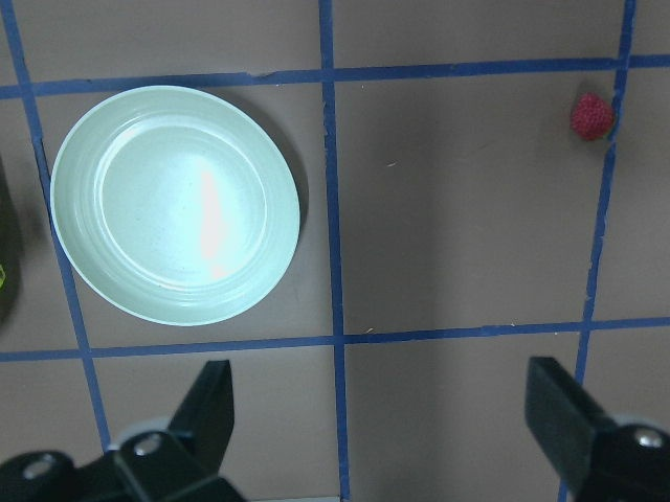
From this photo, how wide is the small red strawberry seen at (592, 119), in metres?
0.031 metres
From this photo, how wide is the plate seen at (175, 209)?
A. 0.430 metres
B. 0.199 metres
B
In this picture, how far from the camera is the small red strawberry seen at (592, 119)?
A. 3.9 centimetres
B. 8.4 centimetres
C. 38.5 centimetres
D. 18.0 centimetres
C
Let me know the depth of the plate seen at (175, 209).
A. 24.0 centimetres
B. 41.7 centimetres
B
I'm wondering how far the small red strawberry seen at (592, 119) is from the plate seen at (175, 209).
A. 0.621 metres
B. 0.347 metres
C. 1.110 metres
B
